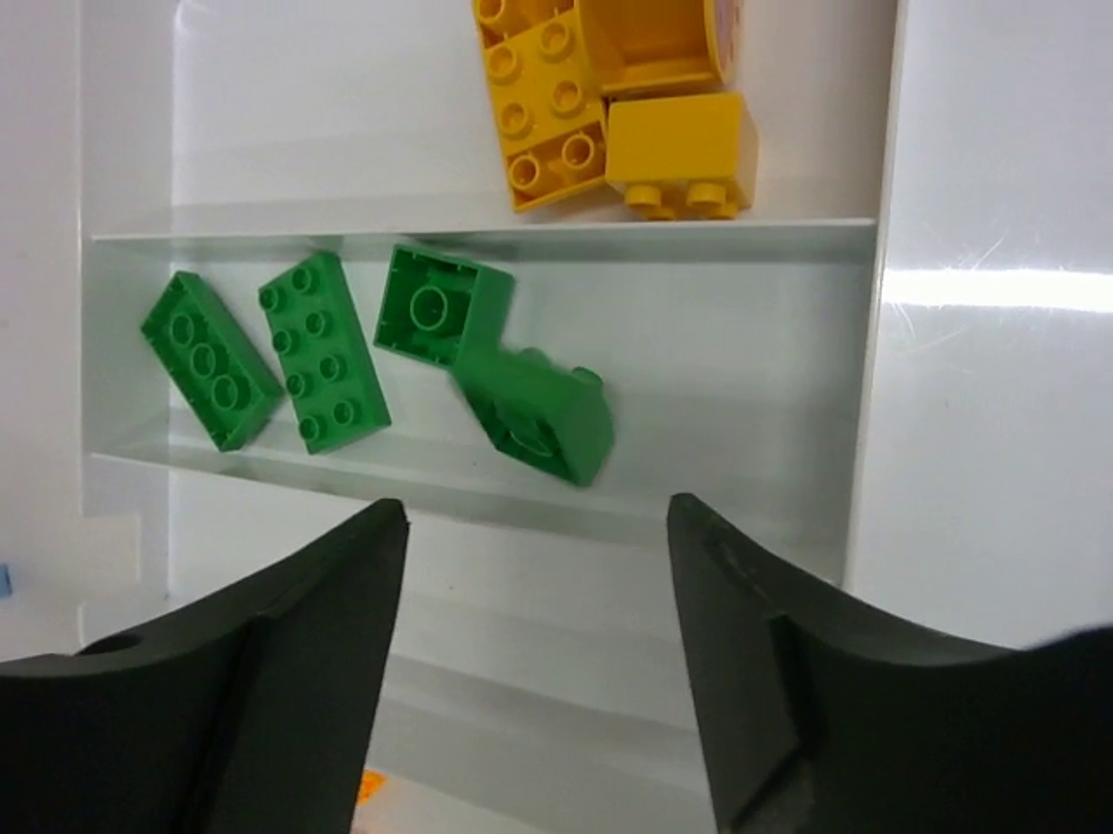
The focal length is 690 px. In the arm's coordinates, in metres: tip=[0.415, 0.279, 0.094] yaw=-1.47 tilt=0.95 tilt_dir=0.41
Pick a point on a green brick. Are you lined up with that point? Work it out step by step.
Green brick: pixel (319, 343)
Going straight down, the gripper lands at: (621, 487)
Error right in the image ≈ -0.104 m
Error up in the image ≈ 0.048 m
Image right, in the arm's axes = (cos(yaw), sin(yaw)) = (cos(-1.47), sin(-1.47)) = (0.101, -0.995)
Image up, in the arm's axes = (-sin(yaw), cos(yaw)) = (0.995, 0.101)
Move = error right · image right + error up · image up = -0.104 · (0.101, -0.995) + 0.048 · (0.995, 0.101) = (0.037, 0.108) m
Target = tip + move = (0.415, 0.279) + (0.037, 0.108) = (0.452, 0.387) m
Distance to move = √(0.037² + 0.108²) = 0.114 m
Lined up (within 0.02 m)? 0.114 ≥ 0.02, so no
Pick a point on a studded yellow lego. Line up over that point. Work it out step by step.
Studded yellow lego: pixel (682, 155)
Going straight down, the gripper lands at: (621, 487)
Error right in the image ≈ 0.027 m
Error up in the image ≈ 0.082 m
Image right, in the arm's axes = (cos(yaw), sin(yaw)) = (cos(-1.47), sin(-1.47)) = (0.101, -0.995)
Image up, in the arm's axes = (-sin(yaw), cos(yaw)) = (0.995, 0.101)
Move = error right · image right + error up · image up = 0.027 · (0.101, -0.995) + 0.082 · (0.995, 0.101) = (0.084, -0.019) m
Target = tip + move = (0.415, 0.279) + (0.084, -0.019) = (0.499, 0.260) m
Distance to move = √(0.084² + (-0.019)²) = 0.086 m
Lined up to begin with (within 0.02 m)? 0.086 ≥ 0.02, so no
